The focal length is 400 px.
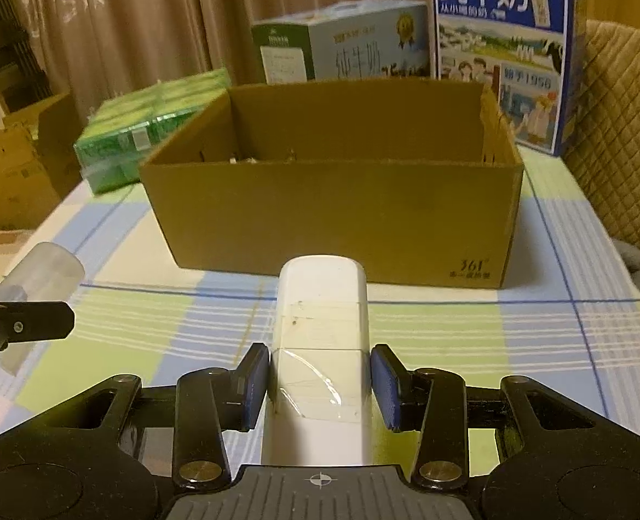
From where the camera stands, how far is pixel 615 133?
1.837 ft

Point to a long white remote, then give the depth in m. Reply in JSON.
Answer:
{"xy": [321, 353], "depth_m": 0.139}

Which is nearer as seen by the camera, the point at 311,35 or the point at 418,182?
the point at 418,182

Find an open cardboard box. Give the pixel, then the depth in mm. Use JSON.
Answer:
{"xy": [338, 211], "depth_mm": 329}

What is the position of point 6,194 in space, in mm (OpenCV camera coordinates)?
(-1045, -215, 1061)

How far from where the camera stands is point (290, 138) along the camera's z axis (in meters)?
0.524

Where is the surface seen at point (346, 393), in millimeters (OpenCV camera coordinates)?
(9, 44, 130)

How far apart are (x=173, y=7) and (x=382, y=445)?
1652 mm

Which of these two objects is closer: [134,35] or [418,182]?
[418,182]

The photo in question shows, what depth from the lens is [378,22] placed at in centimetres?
51.1

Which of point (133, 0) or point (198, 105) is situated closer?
point (198, 105)

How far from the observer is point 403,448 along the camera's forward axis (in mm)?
233

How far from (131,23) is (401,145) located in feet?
4.814

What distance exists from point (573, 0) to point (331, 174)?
1.353ft

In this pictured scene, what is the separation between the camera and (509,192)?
0.281 m

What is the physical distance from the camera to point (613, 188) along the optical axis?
617 mm

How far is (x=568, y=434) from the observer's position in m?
0.060

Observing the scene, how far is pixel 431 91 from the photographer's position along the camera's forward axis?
0.436 meters

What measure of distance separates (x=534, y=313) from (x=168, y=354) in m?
0.325
